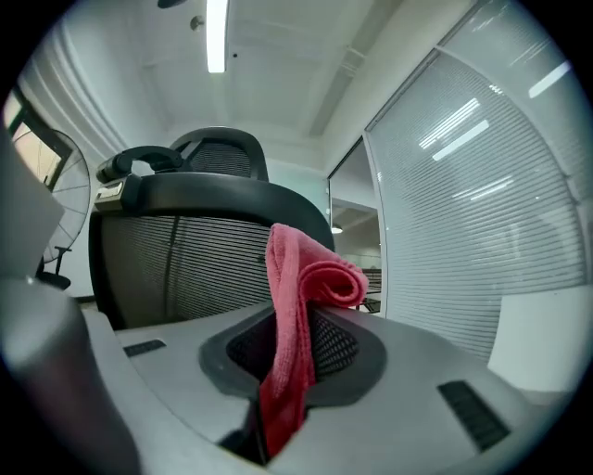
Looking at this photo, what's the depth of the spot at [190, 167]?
19.4 cm
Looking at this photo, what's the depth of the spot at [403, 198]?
83.0 cm
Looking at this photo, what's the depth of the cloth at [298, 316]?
8.4 cm
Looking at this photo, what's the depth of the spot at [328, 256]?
10.2 cm
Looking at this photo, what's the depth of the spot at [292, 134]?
234.6 cm
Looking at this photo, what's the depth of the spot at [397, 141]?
86.7 cm
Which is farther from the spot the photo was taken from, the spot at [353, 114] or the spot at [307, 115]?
the spot at [307, 115]
